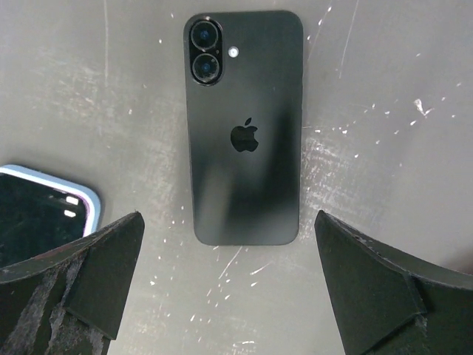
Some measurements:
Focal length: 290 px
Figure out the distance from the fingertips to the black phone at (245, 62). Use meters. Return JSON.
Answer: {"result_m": 0.095}
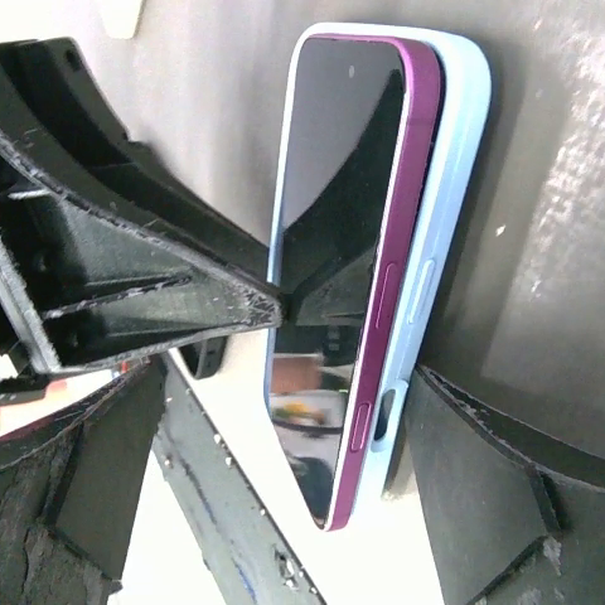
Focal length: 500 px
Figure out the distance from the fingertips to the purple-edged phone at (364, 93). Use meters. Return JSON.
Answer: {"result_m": 0.080}
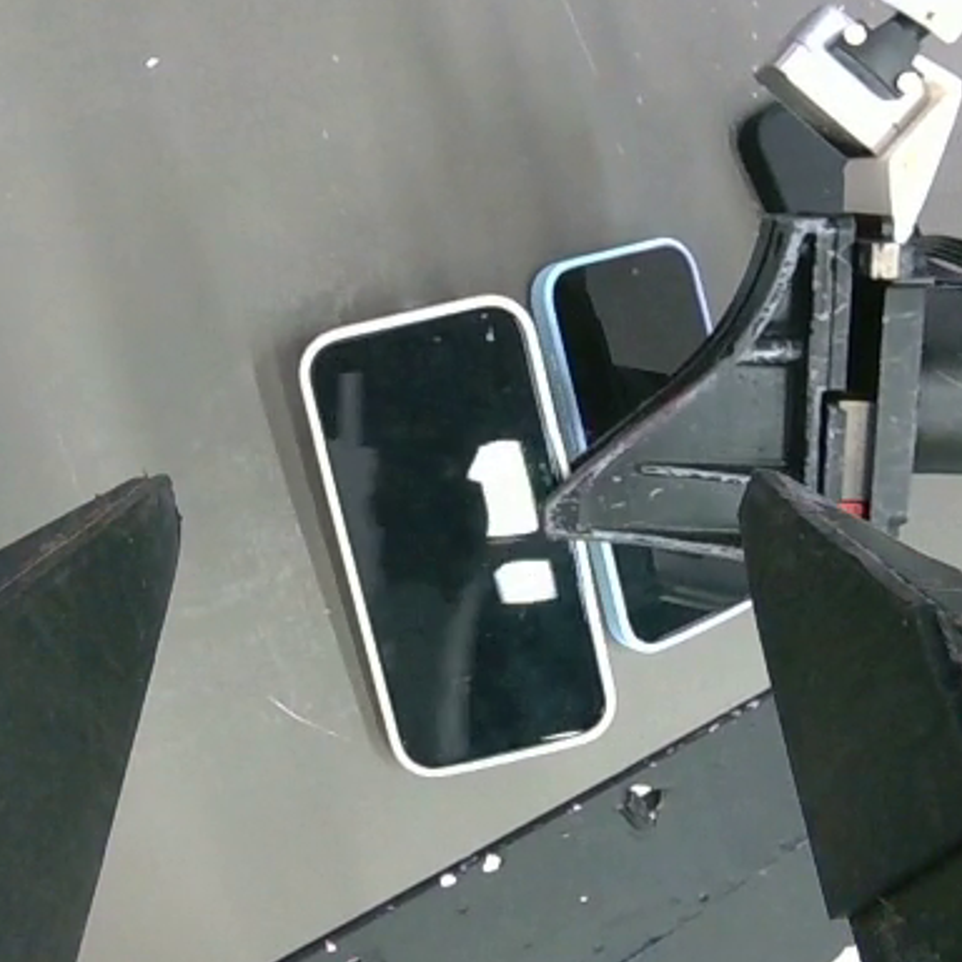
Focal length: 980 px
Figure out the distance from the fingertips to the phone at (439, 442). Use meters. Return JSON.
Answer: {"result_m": 0.182}
